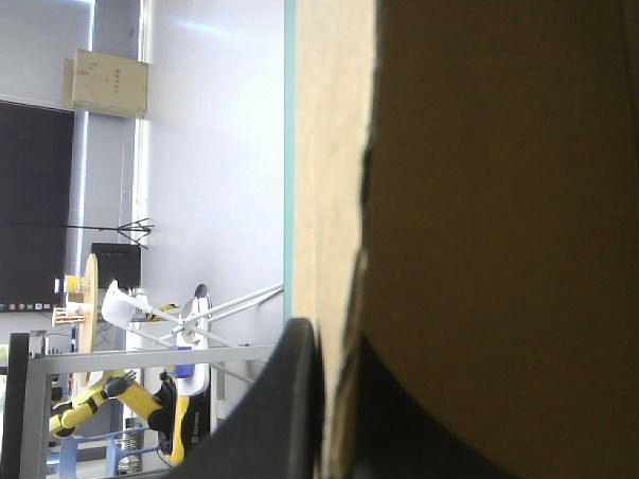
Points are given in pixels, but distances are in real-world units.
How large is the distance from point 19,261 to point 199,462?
4382mm

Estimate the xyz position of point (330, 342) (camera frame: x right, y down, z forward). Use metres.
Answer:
(0.002, 0.018, 0.090)

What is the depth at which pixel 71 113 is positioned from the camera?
13.741ft

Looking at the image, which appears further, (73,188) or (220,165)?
(73,188)

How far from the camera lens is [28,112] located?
402.8 cm

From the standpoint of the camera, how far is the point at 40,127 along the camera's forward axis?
4.06m

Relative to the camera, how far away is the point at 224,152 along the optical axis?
2.70 meters

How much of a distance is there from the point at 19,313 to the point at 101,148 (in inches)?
54.70

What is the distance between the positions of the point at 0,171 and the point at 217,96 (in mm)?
2106

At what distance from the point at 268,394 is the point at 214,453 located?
0.65 inches

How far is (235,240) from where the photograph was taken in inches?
97.81

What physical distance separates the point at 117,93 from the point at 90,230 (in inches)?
44.01

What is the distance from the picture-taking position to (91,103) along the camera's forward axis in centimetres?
410.0

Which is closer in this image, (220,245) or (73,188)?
(220,245)

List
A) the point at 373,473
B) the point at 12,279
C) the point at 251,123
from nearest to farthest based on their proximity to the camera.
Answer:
1. the point at 373,473
2. the point at 251,123
3. the point at 12,279

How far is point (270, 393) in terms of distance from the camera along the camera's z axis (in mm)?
85

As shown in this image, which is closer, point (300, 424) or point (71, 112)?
point (300, 424)

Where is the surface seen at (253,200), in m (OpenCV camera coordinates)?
(-0.295, -0.175, 2.345)

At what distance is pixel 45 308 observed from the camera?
154.10 inches

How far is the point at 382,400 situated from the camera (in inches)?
3.25

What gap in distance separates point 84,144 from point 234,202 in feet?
7.48

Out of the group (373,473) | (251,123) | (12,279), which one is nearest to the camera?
(373,473)

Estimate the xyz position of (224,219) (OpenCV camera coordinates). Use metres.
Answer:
(-0.480, -0.099, 2.632)
